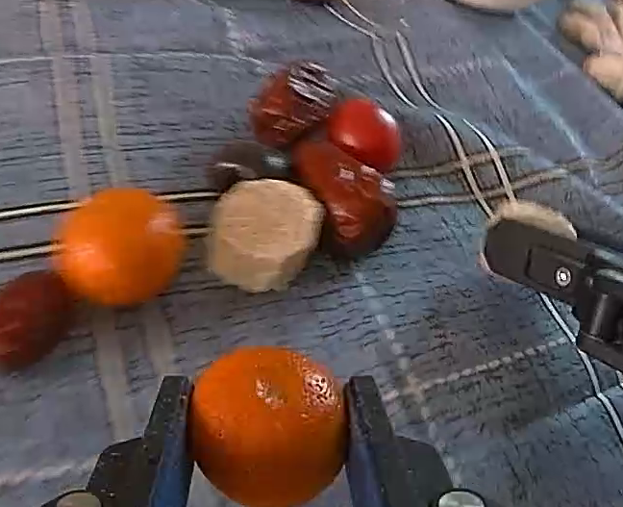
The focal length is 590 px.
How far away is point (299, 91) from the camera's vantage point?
21.5 cm

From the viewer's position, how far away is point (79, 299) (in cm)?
15.3

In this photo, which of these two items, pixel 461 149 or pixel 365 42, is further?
pixel 365 42

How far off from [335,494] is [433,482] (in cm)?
6.6

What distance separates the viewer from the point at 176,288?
17.4cm

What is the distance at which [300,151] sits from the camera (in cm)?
20.1

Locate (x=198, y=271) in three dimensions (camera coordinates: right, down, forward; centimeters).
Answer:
(-3.5, 0.6, 18.1)

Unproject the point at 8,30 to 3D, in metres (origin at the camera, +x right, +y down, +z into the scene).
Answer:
(-0.137, -0.102, 0.231)

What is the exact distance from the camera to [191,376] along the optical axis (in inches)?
6.19

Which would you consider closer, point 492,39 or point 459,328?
point 459,328

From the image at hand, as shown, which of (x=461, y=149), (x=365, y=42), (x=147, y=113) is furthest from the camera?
(x=365, y=42)

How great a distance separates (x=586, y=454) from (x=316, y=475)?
0.11 m

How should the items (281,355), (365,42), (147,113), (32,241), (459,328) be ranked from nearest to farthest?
(281,355), (32,241), (459,328), (147,113), (365,42)

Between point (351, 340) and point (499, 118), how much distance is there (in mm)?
162

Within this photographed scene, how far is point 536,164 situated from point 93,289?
19.2cm

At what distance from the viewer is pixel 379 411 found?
10.5 cm

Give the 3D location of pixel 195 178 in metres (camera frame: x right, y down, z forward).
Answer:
(-0.041, -0.026, 0.205)

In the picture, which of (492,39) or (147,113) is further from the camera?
(492,39)

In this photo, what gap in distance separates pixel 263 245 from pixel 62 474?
0.08 meters

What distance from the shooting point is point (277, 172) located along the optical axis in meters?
0.19

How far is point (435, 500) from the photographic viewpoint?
80 millimetres

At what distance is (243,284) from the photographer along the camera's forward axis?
178mm

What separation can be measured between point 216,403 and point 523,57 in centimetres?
31.0
